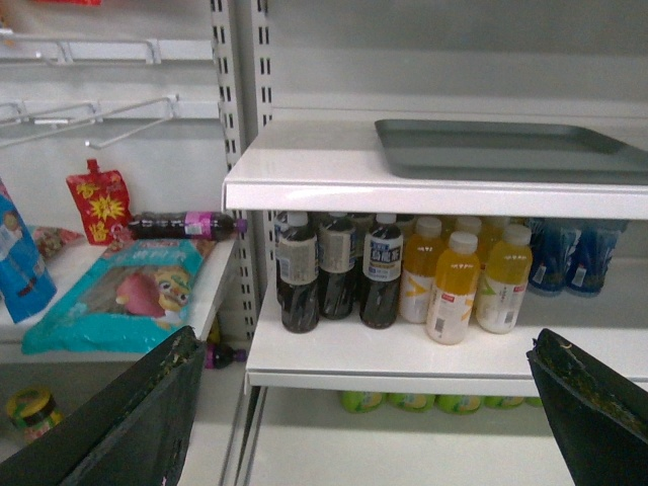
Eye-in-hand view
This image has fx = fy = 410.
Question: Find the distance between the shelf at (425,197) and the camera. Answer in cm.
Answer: Estimated at 47.0 centimeters.

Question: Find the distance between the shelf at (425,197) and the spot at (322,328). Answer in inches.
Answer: About 12.9 inches, straight-line.

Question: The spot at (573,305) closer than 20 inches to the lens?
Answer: No.

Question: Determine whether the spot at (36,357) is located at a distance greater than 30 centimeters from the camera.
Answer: Yes.

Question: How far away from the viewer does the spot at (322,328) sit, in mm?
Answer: Maybe 704 millimeters.

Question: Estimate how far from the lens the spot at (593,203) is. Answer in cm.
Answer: Looks like 47.1 centimeters.

